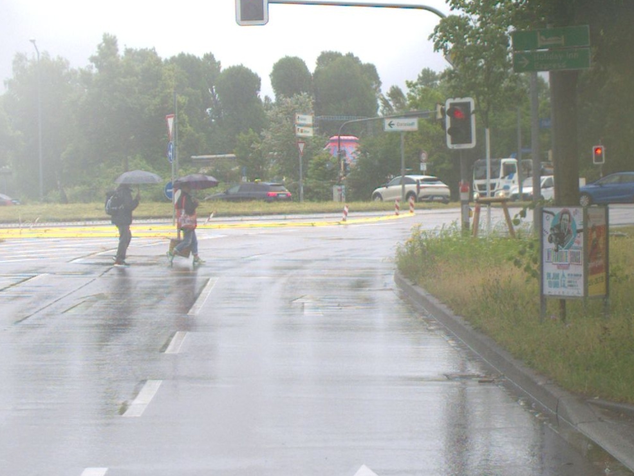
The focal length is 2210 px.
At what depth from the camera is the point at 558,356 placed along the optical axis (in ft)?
59.7

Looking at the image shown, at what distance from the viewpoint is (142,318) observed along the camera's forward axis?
40.9m

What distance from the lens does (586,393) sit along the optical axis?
1588cm

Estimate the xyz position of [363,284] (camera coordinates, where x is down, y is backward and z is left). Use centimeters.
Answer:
(135, -6497, -139)

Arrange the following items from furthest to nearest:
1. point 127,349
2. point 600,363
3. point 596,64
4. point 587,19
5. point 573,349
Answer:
point 127,349 > point 587,19 > point 596,64 > point 573,349 > point 600,363

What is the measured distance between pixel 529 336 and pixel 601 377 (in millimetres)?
4350

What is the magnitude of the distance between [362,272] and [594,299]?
43.3 metres

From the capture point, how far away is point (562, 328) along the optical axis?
20.1m

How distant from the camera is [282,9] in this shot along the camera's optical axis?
4295 cm

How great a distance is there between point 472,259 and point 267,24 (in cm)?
1266

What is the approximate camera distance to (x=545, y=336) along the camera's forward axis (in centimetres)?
1986

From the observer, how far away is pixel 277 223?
6293cm

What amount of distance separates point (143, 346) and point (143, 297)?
2.98 ft

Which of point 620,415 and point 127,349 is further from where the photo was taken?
point 127,349

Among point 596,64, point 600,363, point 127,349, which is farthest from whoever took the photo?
point 127,349

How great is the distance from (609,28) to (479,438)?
22457mm

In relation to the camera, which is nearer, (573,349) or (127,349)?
(573,349)

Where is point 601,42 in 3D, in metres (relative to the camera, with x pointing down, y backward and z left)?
(-1.86, -21.30, -2.74)

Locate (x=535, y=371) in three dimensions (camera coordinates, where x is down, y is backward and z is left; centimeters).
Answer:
(111, -1849, -183)

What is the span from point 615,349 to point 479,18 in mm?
18555

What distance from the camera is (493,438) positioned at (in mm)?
42718

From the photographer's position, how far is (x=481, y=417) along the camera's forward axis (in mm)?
42908

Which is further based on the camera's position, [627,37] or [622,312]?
[627,37]
